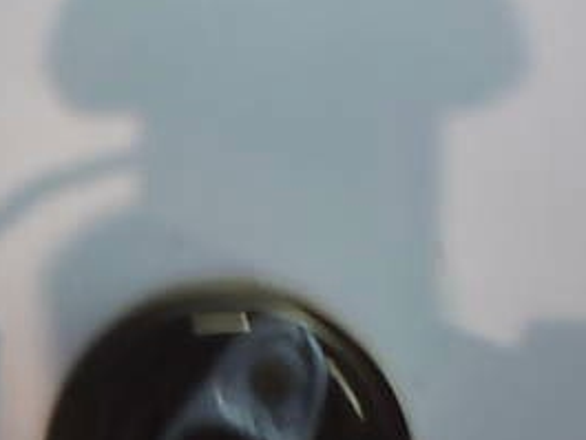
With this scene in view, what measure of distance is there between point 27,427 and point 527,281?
3.75 inches

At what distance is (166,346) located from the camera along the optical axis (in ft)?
0.490

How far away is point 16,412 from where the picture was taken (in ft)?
0.603

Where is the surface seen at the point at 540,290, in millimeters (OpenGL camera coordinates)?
(45, -13, -189)

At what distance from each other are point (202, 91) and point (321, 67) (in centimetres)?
2.3

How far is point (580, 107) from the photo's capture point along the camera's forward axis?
0.189 m

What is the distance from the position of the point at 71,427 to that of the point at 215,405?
2.2 cm

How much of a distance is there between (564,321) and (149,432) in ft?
0.269

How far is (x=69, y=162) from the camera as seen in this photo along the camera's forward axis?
0.184 metres

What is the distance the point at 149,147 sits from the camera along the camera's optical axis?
0.606 feet

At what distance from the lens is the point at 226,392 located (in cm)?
14.9

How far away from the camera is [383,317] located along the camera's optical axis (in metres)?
0.187

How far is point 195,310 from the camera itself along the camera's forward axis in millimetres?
150

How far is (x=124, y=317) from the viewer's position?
0.185 metres

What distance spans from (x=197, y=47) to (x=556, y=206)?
72 mm

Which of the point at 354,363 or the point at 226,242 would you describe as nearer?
the point at 354,363

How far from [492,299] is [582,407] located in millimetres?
25

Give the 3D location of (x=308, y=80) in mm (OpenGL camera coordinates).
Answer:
(3, 26, -186)

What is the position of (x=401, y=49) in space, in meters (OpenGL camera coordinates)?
(0.020, 0.032, -0.187)

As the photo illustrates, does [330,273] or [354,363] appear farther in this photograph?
[330,273]

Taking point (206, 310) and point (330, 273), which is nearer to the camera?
point (206, 310)
